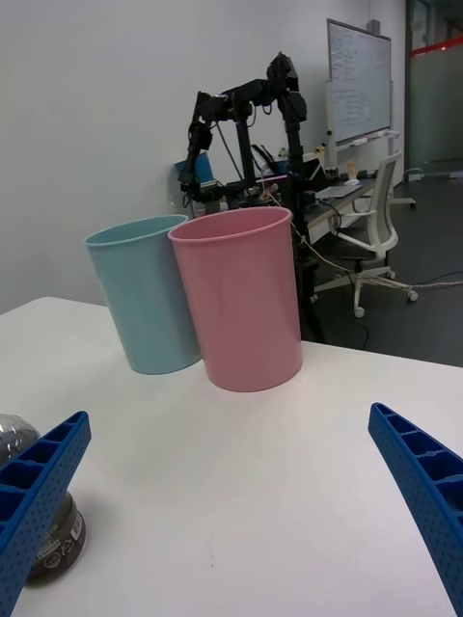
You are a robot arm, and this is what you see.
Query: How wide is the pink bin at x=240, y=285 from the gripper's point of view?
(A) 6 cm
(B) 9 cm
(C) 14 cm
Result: (C)
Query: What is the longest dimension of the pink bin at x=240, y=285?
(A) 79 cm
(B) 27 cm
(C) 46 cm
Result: (B)
